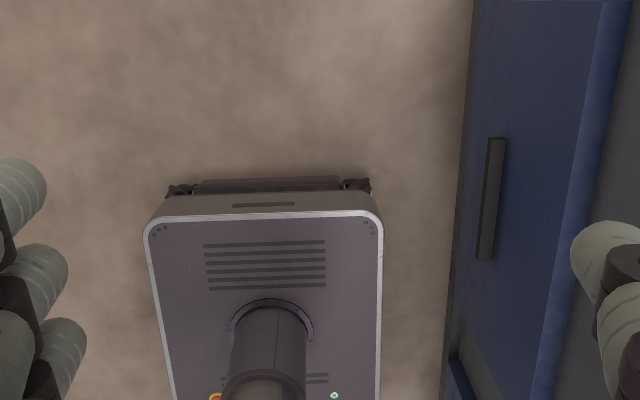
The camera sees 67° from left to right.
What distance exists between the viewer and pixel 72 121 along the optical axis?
4.056 ft

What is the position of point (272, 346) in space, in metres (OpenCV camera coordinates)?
(-0.098, 0.302, 0.996)

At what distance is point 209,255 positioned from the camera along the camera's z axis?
1076 mm

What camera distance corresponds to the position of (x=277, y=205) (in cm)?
107.5

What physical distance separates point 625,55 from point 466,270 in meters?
0.673

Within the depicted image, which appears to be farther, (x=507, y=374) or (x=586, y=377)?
(x=507, y=374)

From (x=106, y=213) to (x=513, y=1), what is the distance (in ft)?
3.672

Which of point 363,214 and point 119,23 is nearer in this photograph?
point 363,214

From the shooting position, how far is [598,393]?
0.701 m

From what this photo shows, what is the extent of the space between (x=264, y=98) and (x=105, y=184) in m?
0.495

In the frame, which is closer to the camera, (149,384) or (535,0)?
(535,0)

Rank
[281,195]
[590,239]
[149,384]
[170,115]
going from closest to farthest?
[590,239], [281,195], [170,115], [149,384]

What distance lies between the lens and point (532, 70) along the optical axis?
0.795m

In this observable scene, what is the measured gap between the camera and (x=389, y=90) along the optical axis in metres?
1.221

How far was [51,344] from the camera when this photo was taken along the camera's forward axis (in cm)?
19.6

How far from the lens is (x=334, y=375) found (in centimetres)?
121.6

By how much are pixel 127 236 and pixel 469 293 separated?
93.4 centimetres

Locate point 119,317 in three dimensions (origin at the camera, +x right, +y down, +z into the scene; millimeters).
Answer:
(-610, 357, 1470)

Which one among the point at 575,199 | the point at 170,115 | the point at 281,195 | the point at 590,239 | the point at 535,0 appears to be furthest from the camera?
the point at 170,115

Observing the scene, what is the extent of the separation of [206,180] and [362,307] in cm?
51.3

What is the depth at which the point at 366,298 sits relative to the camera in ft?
3.707

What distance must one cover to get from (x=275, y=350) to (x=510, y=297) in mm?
474

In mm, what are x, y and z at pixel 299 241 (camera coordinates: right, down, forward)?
(-45, 92, 1067)
